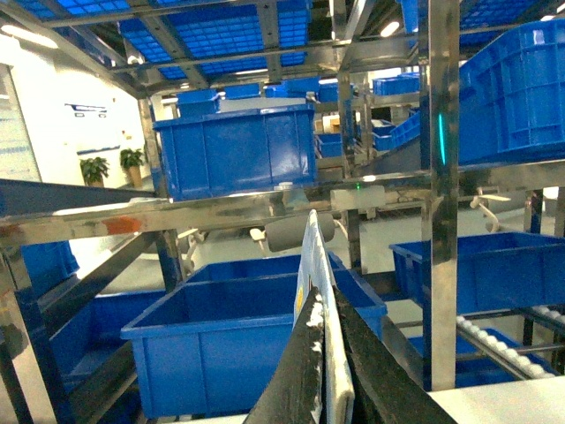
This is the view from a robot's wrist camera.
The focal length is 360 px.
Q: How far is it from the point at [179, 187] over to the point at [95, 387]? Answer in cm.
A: They're about 45.8 cm apart.
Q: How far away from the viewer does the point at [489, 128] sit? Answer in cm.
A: It's roughly 53.8 cm from the lens.
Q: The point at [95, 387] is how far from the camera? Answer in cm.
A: 73.9 cm from the camera.
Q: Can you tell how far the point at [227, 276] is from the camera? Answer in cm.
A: Around 125.4 cm.
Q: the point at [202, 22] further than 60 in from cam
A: no
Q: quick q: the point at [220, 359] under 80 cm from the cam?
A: yes
